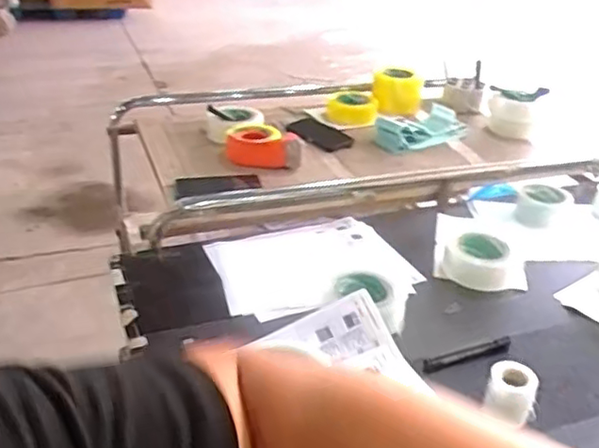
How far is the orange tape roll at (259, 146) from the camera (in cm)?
143.8
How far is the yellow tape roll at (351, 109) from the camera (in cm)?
163.8
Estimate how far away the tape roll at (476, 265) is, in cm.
109.4
